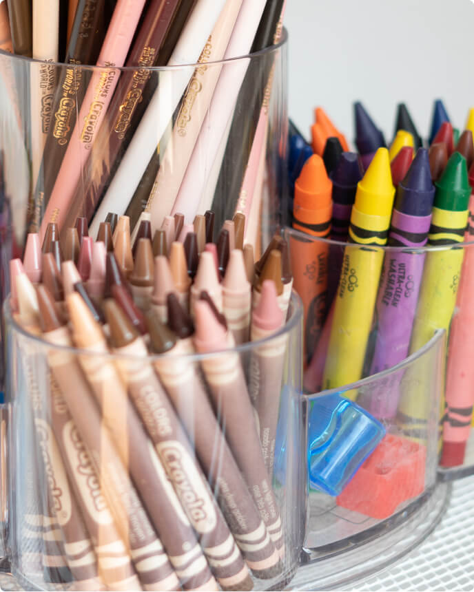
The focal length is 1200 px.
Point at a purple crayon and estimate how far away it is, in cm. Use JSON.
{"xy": [401, 278], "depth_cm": 35.4}
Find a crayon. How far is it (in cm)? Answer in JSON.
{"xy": [187, 467], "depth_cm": 28.8}
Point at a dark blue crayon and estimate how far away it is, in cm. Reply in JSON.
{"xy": [366, 135], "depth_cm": 39.3}
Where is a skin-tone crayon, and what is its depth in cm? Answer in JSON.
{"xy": [211, 446], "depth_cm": 28.9}
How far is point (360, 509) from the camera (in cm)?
34.7
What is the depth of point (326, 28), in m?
0.499
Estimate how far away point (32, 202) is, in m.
0.332
